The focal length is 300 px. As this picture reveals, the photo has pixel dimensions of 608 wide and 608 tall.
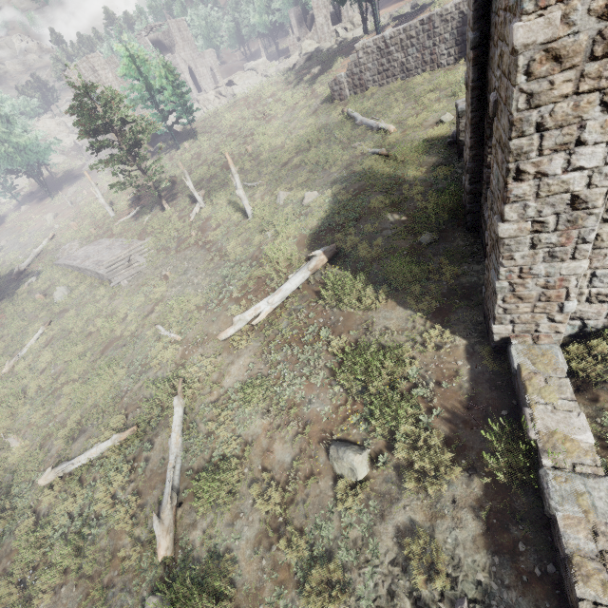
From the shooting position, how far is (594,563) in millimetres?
4055

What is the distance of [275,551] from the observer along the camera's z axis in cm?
665

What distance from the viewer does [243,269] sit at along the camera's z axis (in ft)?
44.3

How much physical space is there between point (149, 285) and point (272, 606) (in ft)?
56.4

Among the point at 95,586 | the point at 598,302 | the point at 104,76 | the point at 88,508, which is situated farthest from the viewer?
the point at 104,76

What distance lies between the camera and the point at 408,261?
384 inches

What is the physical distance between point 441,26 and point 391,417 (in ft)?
75.6

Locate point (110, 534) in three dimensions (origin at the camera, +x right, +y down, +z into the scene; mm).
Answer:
(-5177, 6169, 8141)

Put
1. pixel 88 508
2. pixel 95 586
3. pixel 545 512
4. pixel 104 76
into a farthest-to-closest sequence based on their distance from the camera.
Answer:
pixel 104 76, pixel 88 508, pixel 95 586, pixel 545 512

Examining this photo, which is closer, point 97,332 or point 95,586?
point 95,586

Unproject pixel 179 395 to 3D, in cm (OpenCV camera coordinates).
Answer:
(-413, 303, 1005)

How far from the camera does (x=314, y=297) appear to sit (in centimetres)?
1102

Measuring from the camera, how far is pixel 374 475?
22.4 ft

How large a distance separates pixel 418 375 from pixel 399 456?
82.8 inches

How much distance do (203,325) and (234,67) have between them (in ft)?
254

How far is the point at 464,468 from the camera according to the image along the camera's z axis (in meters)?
6.10

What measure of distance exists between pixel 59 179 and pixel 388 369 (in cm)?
7230

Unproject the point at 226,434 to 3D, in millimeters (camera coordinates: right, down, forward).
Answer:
(-2234, 3770, 8773)

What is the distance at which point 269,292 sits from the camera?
11945 mm

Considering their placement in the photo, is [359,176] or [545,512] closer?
[545,512]

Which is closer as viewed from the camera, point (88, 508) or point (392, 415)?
point (392, 415)

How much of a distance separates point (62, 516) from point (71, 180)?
62.0m

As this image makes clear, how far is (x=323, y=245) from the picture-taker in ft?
40.6
